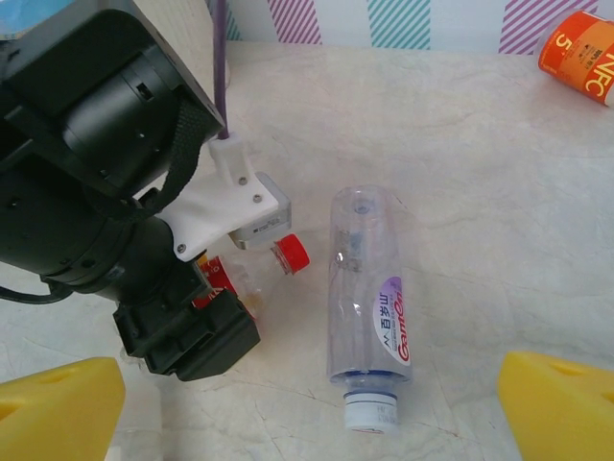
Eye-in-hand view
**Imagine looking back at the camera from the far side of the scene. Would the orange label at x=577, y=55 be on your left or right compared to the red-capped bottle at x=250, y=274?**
Left.

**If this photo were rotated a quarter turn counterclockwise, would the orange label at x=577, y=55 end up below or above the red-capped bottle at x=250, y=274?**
Above.

